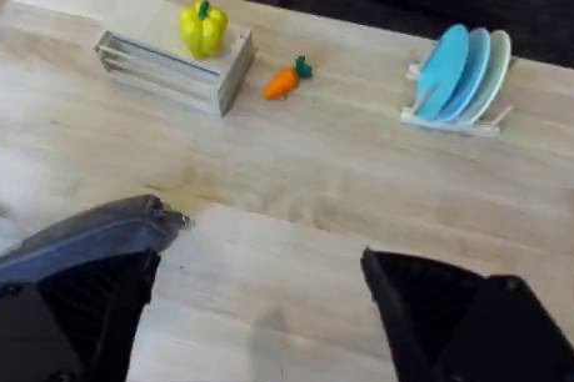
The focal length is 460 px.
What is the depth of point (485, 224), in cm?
58.9
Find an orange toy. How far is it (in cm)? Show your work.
Pixel: (288, 79)
Endpoints: (263, 97), (307, 64)
Size in pixels = sqrt((307 - 263)^2 + (97 - 64)^2) = 55 px
Real size: about 7.6 cm
Depth = focal length * real size / size in pixels = 460 * 7.6 / 55 = 63.6 cm
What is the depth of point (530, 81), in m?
0.64
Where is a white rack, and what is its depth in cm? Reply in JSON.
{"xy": [479, 129], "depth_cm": 60.6}
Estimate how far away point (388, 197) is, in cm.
60.1
